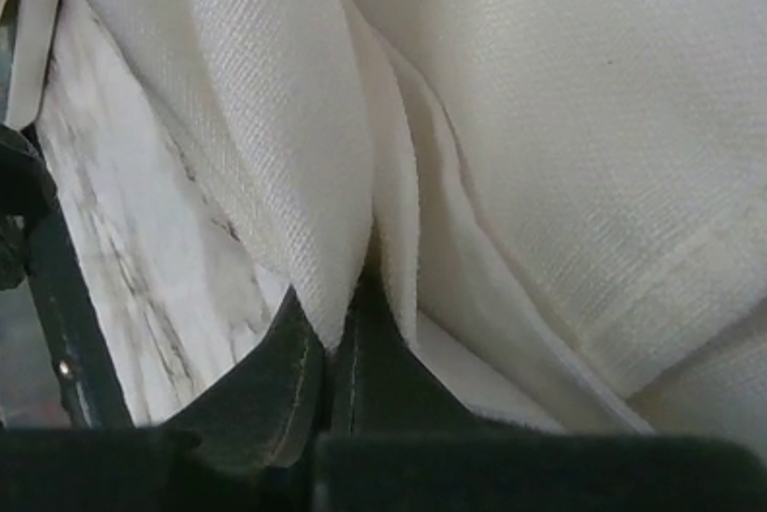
Question: Side offset from my fingertips to the cloth @ <587, 28>?
Answer: 3.4 centimetres right

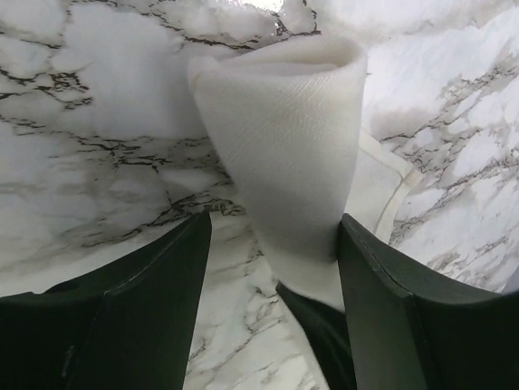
Question: Side offset from my fingertips to the cream-white napkin @ <279, 104>?
Answer: 0.4 centimetres right

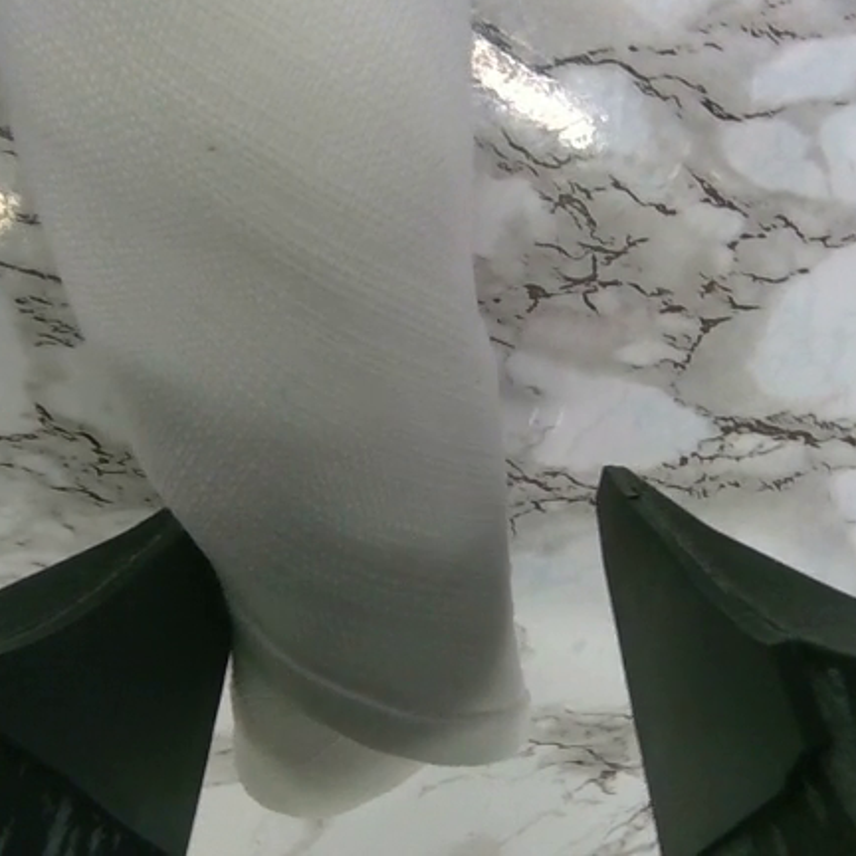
Question: Side offset from my fingertips to the cream-white napkin @ <236, 82>?
Answer: 1.9 centimetres left

